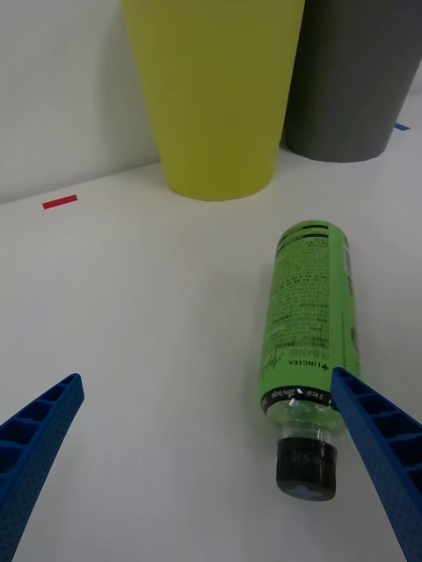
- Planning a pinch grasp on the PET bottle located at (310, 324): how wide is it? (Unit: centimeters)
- about 5.9 centimeters
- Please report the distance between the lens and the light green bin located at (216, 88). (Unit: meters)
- about 0.347 meters
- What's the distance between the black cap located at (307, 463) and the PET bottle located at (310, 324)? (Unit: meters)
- about 0.079 meters
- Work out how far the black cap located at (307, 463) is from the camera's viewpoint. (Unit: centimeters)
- about 17.5 centimeters
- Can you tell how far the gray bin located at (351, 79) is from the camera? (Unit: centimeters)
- about 43.0 centimeters
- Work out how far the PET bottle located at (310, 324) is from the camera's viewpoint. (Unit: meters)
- about 0.216 meters
